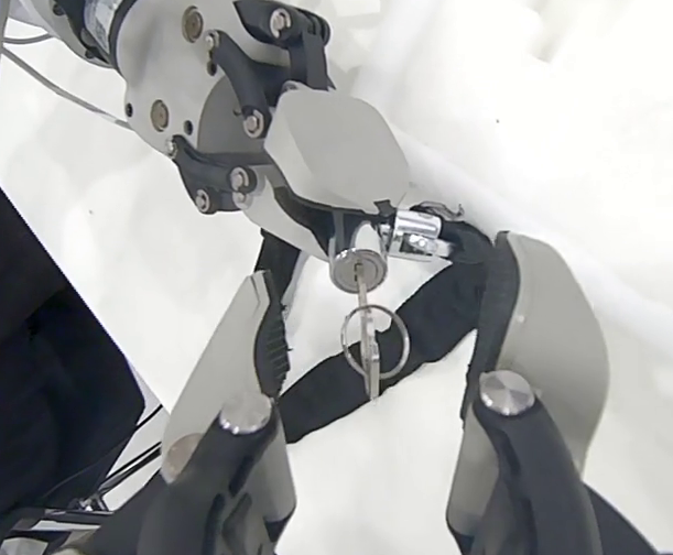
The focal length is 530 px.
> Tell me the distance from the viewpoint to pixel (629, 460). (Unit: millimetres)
230 mm.
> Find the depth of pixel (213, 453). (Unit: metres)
0.085 m.
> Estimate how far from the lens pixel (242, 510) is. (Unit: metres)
0.080 m.
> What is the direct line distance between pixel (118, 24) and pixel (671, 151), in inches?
8.6 in.
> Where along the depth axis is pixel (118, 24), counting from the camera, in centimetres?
21.2 cm.
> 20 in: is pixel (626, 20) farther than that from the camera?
No.
